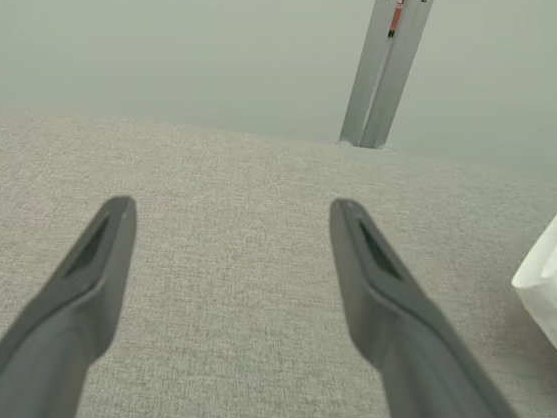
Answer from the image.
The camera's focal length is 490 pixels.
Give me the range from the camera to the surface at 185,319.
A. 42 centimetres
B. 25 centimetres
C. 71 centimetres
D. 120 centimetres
B
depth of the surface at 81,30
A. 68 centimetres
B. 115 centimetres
A
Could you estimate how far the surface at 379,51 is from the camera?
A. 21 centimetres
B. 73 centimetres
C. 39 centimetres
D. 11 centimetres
B
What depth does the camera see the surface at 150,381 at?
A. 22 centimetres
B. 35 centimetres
A
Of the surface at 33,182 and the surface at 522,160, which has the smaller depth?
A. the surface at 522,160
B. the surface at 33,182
B
